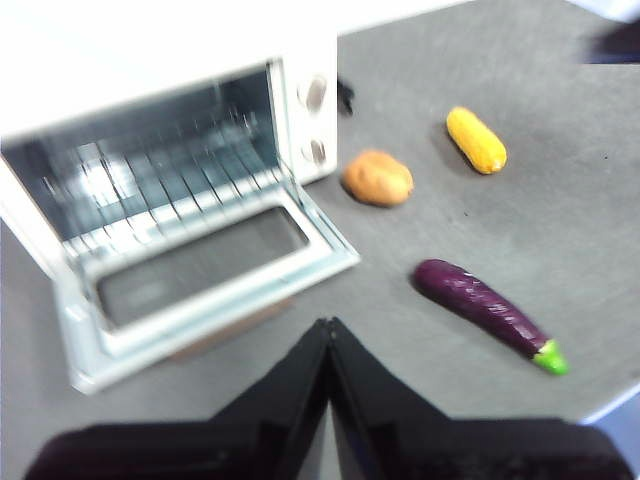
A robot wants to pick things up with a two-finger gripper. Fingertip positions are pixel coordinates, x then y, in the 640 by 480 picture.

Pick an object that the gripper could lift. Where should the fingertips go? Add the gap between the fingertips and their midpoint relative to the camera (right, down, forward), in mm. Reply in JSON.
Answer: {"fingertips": [[450, 328], [533, 316]], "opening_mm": 88, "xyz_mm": [169, 84, 467]}

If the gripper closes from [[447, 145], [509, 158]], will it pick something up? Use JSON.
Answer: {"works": true}

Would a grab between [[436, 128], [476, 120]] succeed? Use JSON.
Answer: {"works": false, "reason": "off_balance"}

